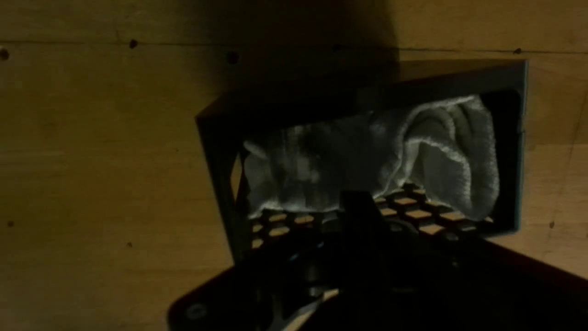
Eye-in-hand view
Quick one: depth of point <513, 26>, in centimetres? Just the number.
25.6
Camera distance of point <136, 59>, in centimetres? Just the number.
24.3
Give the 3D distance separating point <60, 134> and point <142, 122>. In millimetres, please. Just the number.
61
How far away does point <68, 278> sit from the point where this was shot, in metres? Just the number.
0.297
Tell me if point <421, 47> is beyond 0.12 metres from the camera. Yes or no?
yes
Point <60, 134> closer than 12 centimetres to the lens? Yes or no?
no
